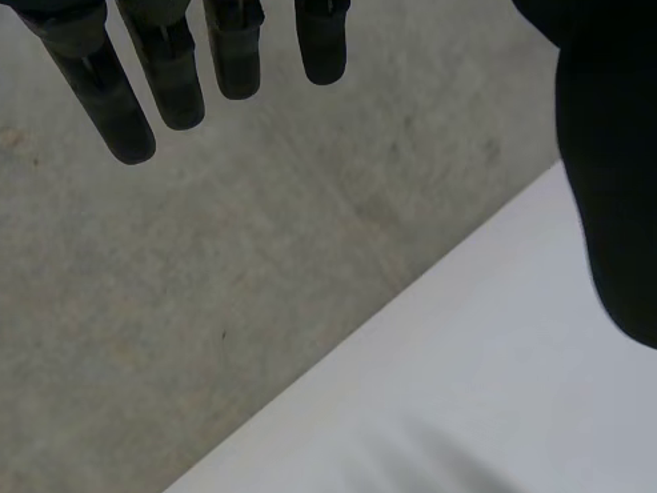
At what distance from the camera does point <271, 128> appear? [centimeters]
Answer:
63.2 cm
How far from the camera would you say point <135, 264> is? [centimeters]
Answer:
59.4 cm
Where along the depth axis is point <167, 279>, counting from the camera? [centimeters]
Answer:
60.3 cm
Depth to point <331, 260>, please. [centimeters]
Answer:
65.0 cm
Range to point <425, 213>? [centimeters]
Answer:
67.9 cm
Let me know the depth of point <151, 439>. [centimeters]
Answer:
59.7 cm
What's the z-distance of point <149, 397> from the camera? [centimeters]
Answer:
59.7 cm
